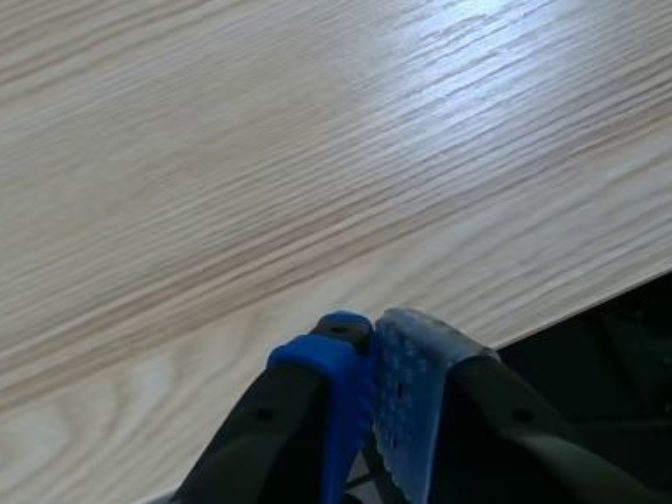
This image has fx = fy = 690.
What's the 3D distance the table at pixel x=105, y=143 to point x=128, y=197?
about 1.8 cm
i need the depth for the table at pixel x=105, y=143
about 19.9 cm
Out of point x=557, y=208 and point x=536, y=375, which is closer in?
point x=557, y=208
i need the depth for point x=583, y=283
about 18.0 cm
